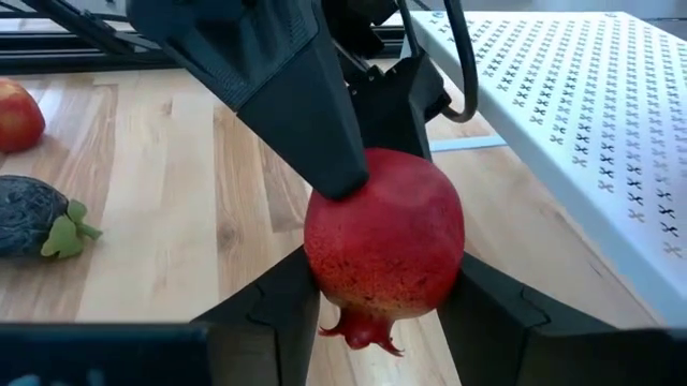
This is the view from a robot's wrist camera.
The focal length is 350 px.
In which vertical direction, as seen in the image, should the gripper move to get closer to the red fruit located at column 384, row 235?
up

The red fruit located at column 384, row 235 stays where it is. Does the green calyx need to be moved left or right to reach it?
right

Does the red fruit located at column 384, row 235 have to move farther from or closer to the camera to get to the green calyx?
farther

